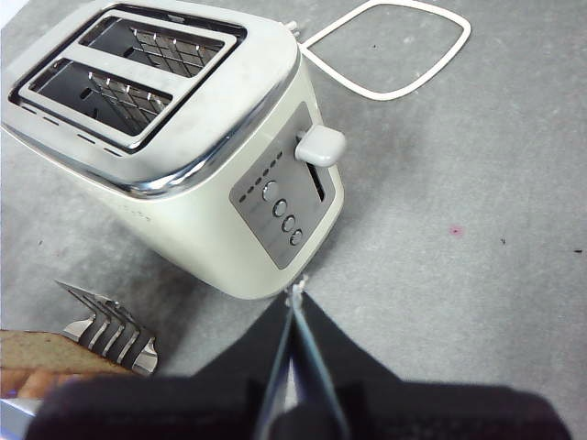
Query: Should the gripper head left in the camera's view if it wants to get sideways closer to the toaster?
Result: Yes.
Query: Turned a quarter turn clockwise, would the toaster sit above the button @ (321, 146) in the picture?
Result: Yes.
